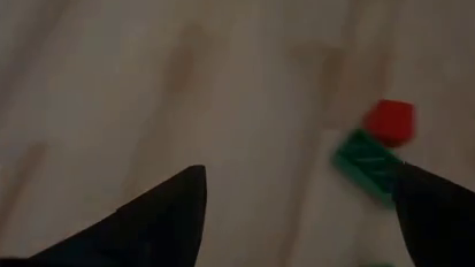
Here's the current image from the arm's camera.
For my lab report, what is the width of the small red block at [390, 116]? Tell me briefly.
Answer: Looks like 40 mm.
